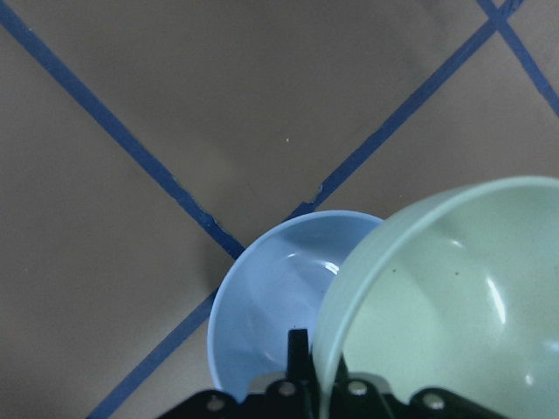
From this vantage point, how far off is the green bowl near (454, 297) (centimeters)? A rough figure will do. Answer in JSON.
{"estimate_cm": 21}
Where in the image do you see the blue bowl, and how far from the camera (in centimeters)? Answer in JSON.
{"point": [266, 319], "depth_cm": 26}
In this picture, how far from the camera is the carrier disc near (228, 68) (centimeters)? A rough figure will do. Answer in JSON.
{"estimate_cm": null}
